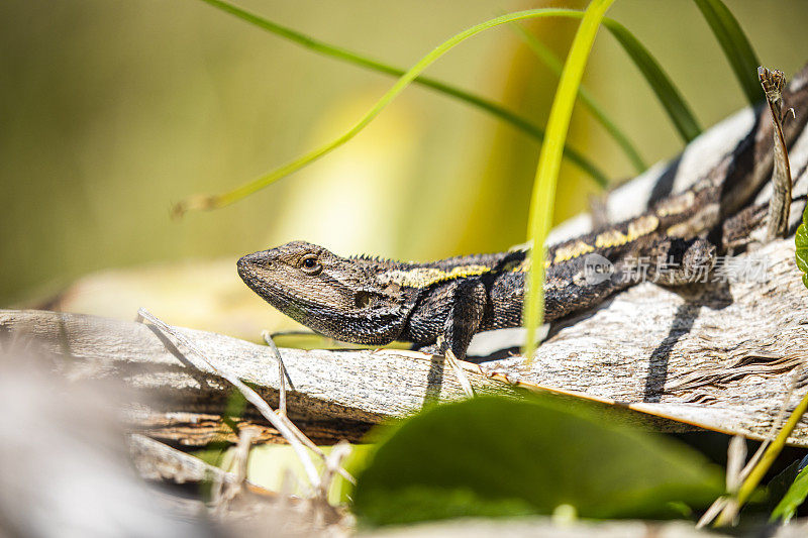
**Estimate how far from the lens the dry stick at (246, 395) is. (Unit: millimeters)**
122 millimetres

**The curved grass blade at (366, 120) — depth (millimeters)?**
134 millimetres

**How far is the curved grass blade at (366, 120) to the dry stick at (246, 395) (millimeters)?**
56 millimetres

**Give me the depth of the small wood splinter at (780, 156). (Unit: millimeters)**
152 millimetres

